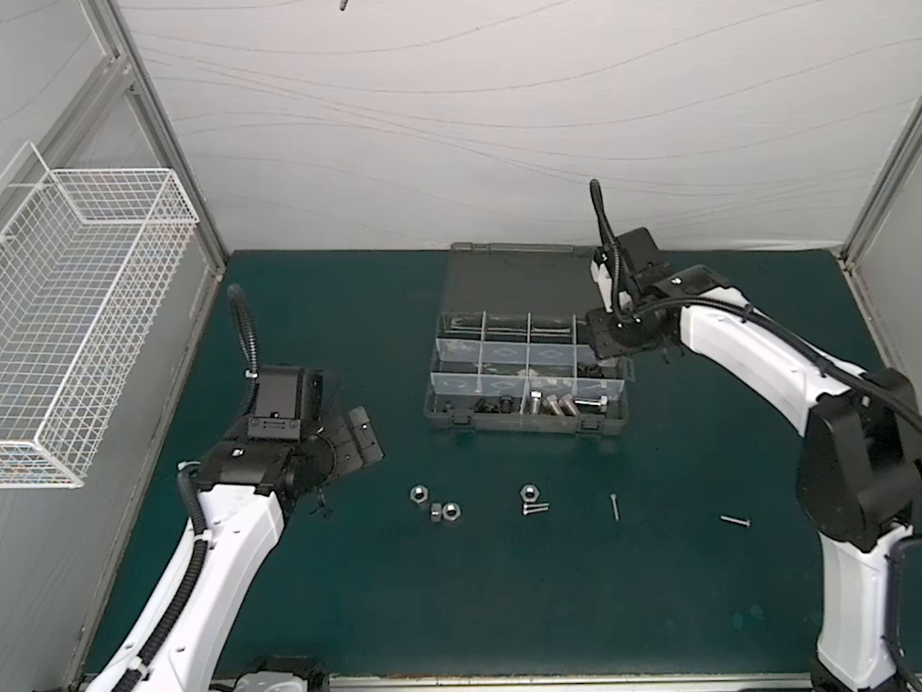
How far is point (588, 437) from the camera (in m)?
1.01
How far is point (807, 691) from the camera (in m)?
0.77
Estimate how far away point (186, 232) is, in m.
0.81
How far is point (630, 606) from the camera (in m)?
0.84
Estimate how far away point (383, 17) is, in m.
0.93
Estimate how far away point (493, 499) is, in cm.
92.6
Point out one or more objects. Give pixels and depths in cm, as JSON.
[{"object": "white wire basket", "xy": [80, 250], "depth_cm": 80.5}, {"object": "grey compartment organizer box", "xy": [504, 356], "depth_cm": 106.1}]
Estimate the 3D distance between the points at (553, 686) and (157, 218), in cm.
70.3
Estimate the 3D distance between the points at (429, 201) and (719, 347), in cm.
68.4
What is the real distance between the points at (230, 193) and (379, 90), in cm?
36.5
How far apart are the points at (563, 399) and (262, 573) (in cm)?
56.6
